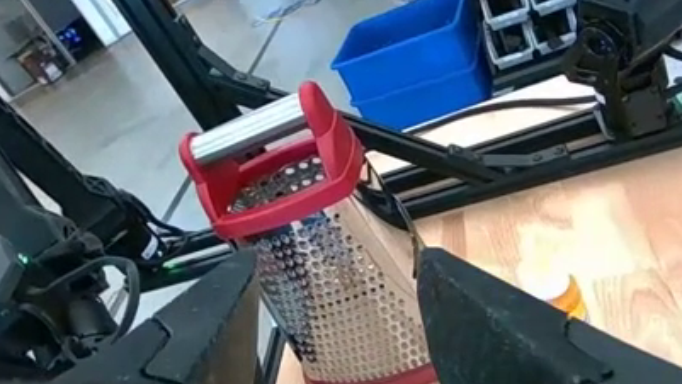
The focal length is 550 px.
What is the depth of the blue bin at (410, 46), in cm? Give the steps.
True span ~ 54.9 cm
Opposite edges: (337, 72), (473, 23)
Apparent span = sqrt((473 - 337)**2 + (72 - 23)**2) = 145 px
Depth = focal length * true span / apparent span = 550 * 54.9 / 145 = 208.2 cm
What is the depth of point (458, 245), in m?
0.522
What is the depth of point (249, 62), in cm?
395.6
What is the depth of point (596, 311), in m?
0.399
